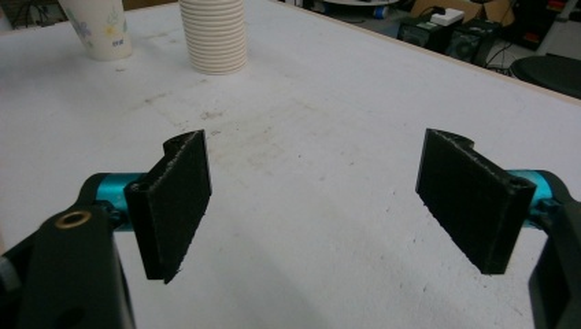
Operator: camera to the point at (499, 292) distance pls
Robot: I'd estimate 6.6in.
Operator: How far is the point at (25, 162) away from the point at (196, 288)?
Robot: Around 7.5in.
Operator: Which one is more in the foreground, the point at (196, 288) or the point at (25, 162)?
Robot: The point at (196, 288) is closer to the camera.
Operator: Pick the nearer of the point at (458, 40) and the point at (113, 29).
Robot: The point at (113, 29).
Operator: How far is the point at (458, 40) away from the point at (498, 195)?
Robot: The distance is about 69.1in.
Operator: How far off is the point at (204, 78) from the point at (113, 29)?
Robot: 5.2in or so.
